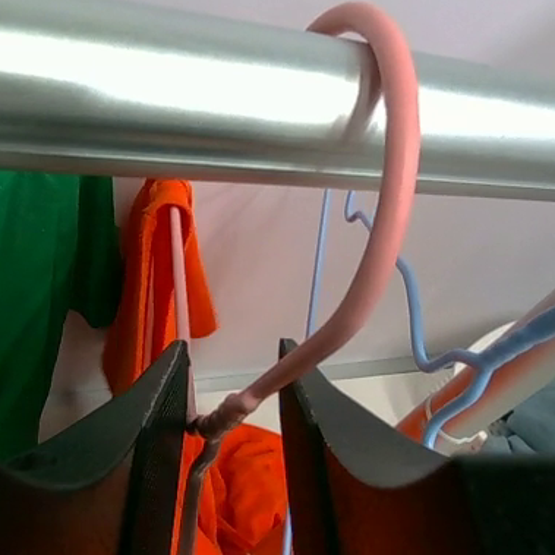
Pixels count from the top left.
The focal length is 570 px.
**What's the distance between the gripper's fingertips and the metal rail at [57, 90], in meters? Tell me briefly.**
The metal rail at [57, 90] is 0.098 meters away.

